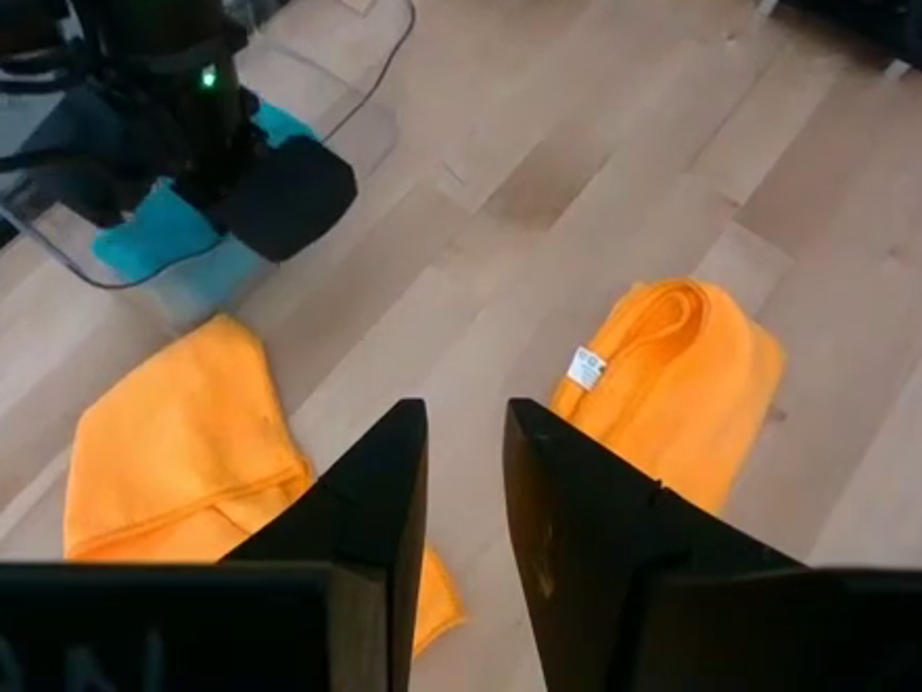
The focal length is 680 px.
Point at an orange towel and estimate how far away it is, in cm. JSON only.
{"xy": [191, 465], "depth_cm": 38.0}
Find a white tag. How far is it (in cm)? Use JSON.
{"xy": [586, 368], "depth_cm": 39.6}
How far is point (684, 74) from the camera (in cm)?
51.2
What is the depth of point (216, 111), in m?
0.327
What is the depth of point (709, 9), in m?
0.536
